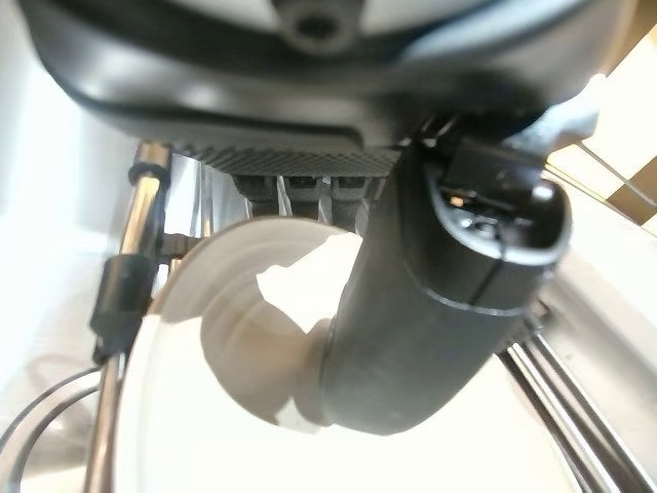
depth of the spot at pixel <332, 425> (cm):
10.8
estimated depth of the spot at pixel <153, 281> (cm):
11.2
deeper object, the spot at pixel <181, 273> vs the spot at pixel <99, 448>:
spot at pixel <181, 273>
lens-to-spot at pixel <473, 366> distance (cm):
6.8
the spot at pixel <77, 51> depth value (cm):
4.3
